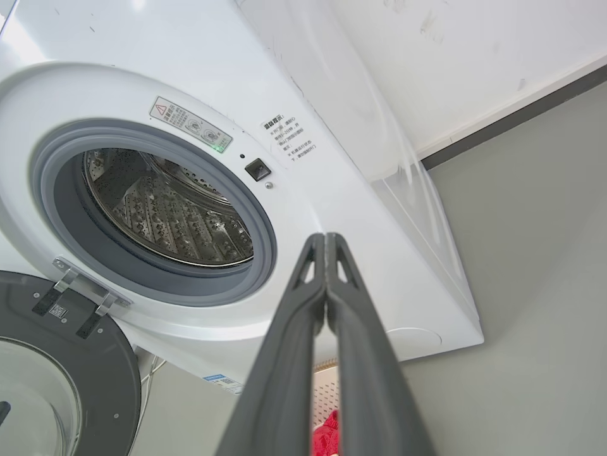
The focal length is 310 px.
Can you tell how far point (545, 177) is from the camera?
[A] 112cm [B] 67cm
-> B
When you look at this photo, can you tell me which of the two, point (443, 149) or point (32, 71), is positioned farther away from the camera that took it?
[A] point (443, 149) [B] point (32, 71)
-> A
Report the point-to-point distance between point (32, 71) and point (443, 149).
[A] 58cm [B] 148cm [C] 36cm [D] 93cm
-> D
